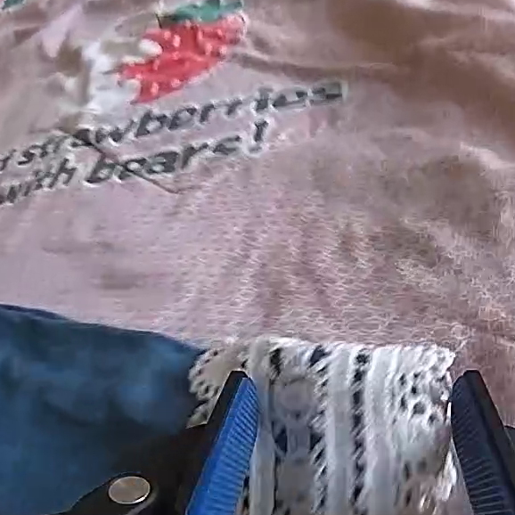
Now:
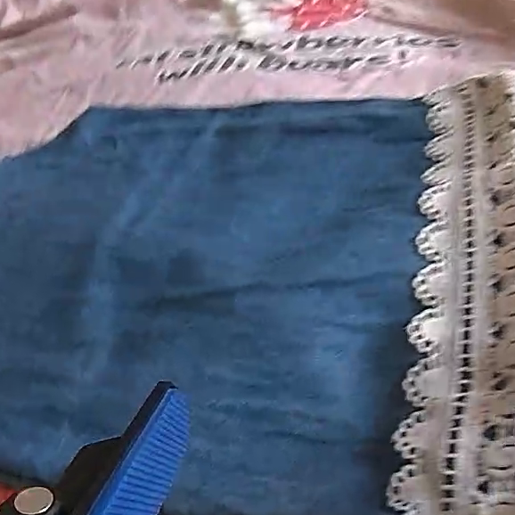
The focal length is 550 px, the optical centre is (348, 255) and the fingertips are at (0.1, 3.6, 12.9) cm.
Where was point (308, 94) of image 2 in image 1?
[131, 224]
